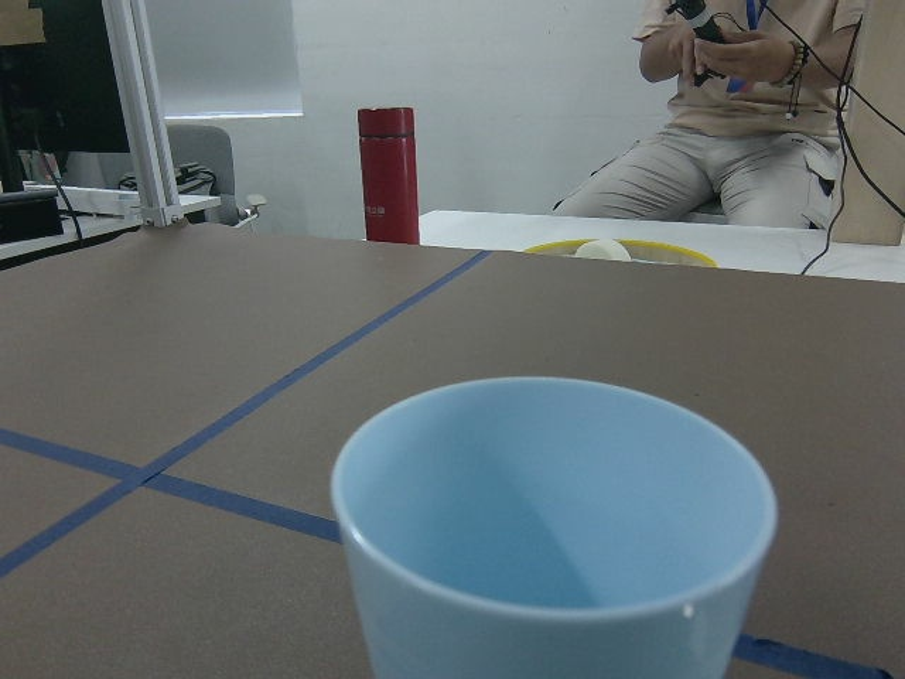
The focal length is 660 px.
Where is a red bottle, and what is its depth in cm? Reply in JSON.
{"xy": [385, 174], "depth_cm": 74.2}
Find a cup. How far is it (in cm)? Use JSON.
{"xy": [552, 522], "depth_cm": 15.6}
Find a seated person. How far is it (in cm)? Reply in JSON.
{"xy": [737, 126], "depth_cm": 138.7}
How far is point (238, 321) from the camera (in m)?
0.464
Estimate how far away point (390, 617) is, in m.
0.098
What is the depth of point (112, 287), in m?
0.557
